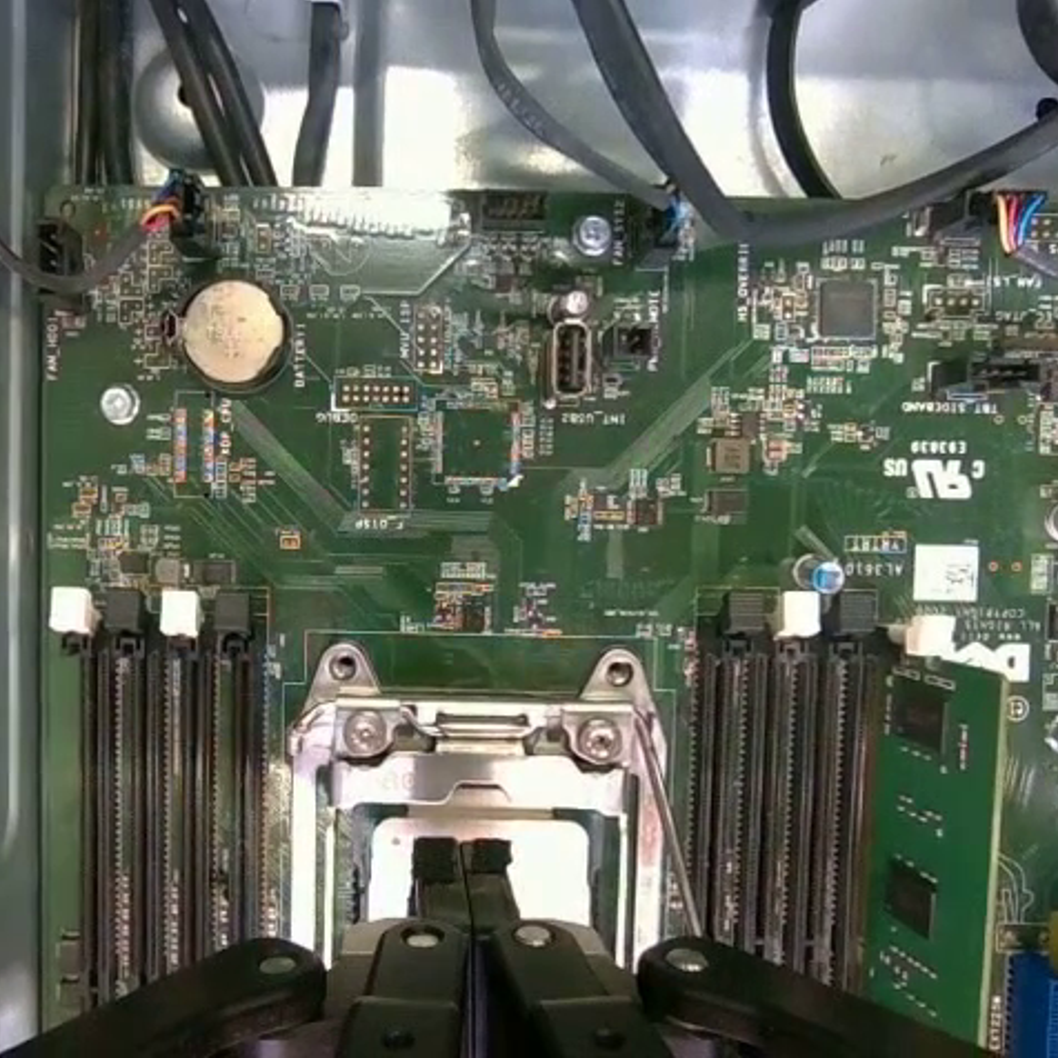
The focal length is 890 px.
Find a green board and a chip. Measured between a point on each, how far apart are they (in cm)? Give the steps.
Green board: at (405, 496), depth: about 17.8 cm
Chip: at (845, 301), depth: about 17.6 cm
Gap across the image: about 9.7 cm
Depth gap = 17.8 - 17.6 = 0.2 cm
Total distance = sqrt(gap across the image^2 + depth gap^2) = sqrt(9.7^2 + 0.2^2) = 9.7 cm
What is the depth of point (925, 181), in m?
0.17
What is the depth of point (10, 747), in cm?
17.3
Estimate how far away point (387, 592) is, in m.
0.18
